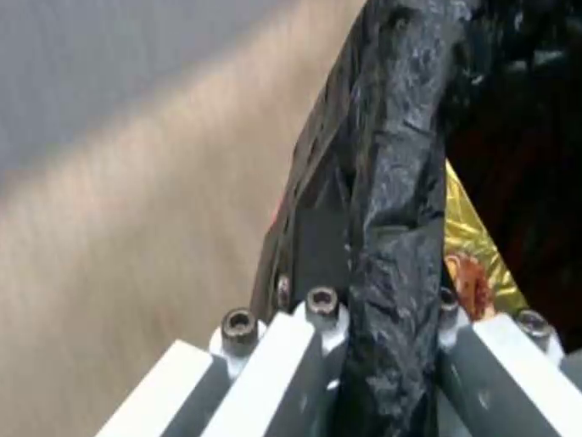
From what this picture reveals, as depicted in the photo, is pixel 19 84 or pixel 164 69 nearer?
pixel 19 84

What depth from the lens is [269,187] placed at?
0.523 metres

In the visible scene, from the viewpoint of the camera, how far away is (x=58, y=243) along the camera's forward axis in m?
0.444

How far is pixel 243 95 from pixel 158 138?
0.123 m

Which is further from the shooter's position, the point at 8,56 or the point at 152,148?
the point at 152,148

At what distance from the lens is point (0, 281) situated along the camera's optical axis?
0.419 metres

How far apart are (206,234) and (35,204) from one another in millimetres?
179

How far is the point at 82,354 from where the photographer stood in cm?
41.1

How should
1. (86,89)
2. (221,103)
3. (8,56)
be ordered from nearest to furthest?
1. (8,56)
2. (86,89)
3. (221,103)

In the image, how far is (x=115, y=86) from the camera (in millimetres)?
502

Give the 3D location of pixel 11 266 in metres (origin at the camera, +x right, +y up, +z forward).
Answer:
(-0.277, -0.036, 0.426)

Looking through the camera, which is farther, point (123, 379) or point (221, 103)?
point (221, 103)

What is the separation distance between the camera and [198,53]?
56.5 centimetres

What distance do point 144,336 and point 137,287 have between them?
0.041m

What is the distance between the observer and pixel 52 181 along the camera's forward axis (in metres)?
0.466

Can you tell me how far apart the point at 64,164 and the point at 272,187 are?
0.775 feet

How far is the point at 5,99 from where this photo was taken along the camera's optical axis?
422 millimetres

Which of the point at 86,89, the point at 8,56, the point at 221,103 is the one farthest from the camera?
the point at 221,103

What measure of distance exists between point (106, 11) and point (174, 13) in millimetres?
84

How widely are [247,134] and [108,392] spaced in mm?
276

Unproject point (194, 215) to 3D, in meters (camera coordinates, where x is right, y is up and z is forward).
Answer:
(-0.111, 0.003, 0.488)

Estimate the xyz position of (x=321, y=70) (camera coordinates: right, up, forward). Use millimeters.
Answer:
(46, 167, 618)

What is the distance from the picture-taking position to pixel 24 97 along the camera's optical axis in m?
0.433
